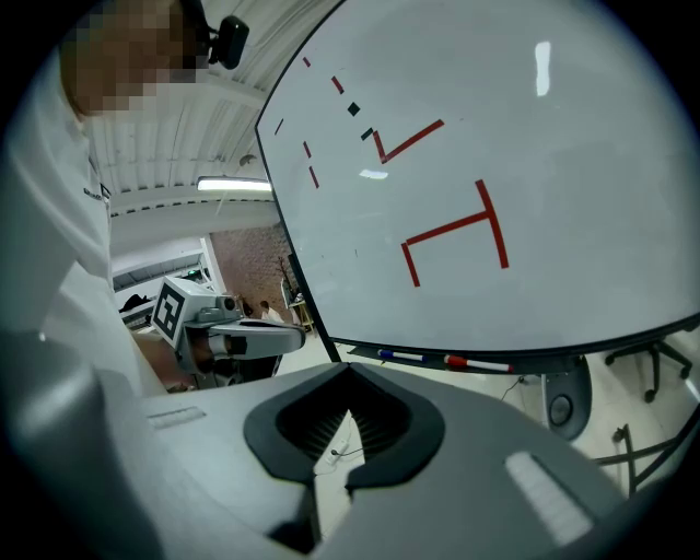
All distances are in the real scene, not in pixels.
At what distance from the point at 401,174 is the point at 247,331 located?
30.0 centimetres

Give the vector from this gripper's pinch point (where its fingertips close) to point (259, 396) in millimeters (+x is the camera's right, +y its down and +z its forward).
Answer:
(-32, -2, -50)

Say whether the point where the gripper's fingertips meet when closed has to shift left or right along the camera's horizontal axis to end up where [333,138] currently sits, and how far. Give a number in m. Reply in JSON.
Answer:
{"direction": "left", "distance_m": 0.032}

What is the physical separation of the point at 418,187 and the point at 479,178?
89 millimetres

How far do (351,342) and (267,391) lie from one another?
0.424m

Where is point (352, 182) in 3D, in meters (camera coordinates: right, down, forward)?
(0.002, -0.188, 0.296)

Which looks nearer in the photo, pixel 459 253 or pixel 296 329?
pixel 296 329

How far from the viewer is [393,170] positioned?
0.238 m

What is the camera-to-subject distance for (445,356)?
0.267 metres

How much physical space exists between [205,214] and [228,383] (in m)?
3.279

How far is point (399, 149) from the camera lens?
0.714ft

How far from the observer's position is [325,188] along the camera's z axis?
1.137 feet

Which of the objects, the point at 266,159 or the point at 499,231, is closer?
the point at 499,231

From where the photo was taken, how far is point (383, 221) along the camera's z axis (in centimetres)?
28.4

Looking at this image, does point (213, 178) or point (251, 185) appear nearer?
point (213, 178)

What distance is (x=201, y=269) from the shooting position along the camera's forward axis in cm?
179.7

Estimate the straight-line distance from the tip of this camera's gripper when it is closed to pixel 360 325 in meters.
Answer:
0.318

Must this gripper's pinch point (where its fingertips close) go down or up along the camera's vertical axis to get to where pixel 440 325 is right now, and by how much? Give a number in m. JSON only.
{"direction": "down", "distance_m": 0.032}

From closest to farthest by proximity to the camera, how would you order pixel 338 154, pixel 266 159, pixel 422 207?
pixel 422 207
pixel 338 154
pixel 266 159

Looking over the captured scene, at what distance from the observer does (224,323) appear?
0.170 m

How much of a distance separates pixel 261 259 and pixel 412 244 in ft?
12.989

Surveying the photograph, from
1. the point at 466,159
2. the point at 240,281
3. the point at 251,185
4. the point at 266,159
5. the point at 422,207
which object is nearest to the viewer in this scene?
the point at 466,159

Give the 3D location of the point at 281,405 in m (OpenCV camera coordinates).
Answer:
(-0.028, 0.051, 0.054)

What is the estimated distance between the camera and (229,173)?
5.798 ft

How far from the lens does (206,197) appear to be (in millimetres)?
1937

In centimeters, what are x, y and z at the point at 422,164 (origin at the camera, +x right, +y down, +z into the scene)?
(10.5, -16.9, 20.6)

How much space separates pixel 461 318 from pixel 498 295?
2.80 inches
